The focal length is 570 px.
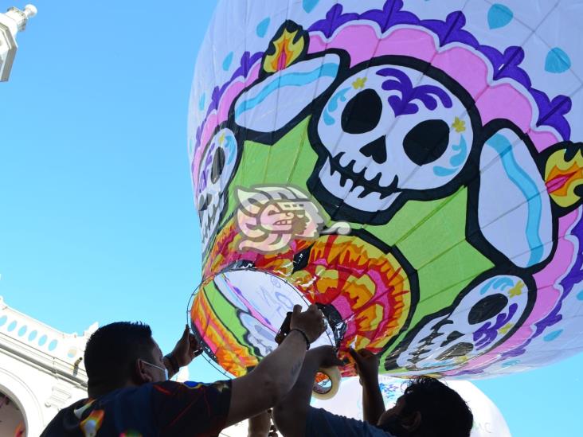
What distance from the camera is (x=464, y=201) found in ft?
12.4

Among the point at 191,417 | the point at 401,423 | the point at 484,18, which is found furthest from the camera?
the point at 484,18

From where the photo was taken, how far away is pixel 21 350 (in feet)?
35.3

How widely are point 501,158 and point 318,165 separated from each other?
1199mm

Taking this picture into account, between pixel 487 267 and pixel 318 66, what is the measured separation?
181 cm

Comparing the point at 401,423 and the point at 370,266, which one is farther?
the point at 370,266

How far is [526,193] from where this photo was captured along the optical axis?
3.75 metres

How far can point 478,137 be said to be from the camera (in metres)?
3.68

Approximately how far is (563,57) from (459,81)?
63cm

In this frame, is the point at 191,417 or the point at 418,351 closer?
the point at 191,417

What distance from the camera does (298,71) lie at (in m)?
3.86

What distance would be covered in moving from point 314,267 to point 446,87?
1.52 meters

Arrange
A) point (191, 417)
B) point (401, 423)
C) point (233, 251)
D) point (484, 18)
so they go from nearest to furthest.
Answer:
1. point (191, 417)
2. point (401, 423)
3. point (484, 18)
4. point (233, 251)

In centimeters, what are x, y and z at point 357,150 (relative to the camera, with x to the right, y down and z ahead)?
(44, -46, 381)

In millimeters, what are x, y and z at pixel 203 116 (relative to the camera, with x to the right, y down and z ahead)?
(-715, -828, 4598)

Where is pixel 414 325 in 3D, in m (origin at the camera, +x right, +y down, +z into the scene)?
(0.91, 0.79, 4.18)

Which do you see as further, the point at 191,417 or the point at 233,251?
the point at 233,251

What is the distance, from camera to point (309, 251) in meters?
4.06

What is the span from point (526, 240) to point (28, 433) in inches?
381

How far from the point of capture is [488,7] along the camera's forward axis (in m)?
3.47

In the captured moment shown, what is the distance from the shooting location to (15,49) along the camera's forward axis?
18.8 m

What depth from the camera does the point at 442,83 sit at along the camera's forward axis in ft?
12.0

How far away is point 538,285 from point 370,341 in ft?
4.17
